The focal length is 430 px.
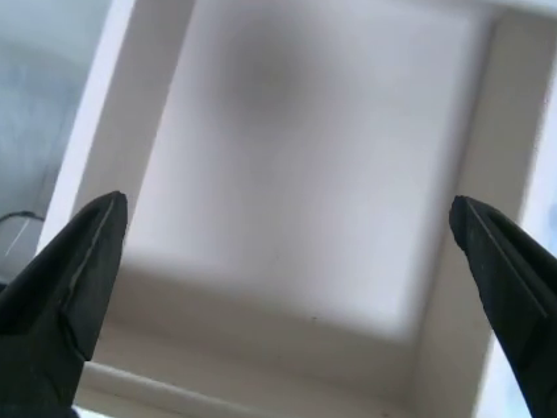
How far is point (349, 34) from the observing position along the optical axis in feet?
1.537

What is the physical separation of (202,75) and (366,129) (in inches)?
7.16

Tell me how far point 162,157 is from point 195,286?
0.140 meters

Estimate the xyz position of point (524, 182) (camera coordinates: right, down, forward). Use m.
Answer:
(0.182, -0.019, 0.326)

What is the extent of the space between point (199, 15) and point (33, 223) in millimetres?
392

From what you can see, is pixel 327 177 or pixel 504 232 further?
pixel 327 177

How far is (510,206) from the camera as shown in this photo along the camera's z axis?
33.6cm

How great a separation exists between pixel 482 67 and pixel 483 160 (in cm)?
12.3

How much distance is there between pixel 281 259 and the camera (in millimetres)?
451

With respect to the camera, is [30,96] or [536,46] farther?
[30,96]

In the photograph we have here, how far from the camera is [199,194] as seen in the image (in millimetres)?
451

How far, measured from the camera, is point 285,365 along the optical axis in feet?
1.451

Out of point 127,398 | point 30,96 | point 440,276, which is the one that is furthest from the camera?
point 30,96

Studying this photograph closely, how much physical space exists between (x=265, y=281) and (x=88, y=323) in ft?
1.186

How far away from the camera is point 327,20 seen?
0.469 metres

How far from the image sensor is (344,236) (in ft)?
1.482

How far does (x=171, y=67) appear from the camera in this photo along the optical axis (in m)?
0.439

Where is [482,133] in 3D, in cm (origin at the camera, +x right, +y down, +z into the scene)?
(19.3, -7.1, 41.9)

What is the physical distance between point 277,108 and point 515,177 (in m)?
0.234

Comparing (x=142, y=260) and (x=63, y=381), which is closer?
(x=63, y=381)

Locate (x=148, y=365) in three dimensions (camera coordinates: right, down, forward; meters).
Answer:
(-0.103, 0.124, 0.333)

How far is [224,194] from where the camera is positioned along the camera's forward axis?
1.483 ft

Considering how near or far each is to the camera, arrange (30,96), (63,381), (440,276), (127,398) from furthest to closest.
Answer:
(30,96) → (440,276) → (127,398) → (63,381)
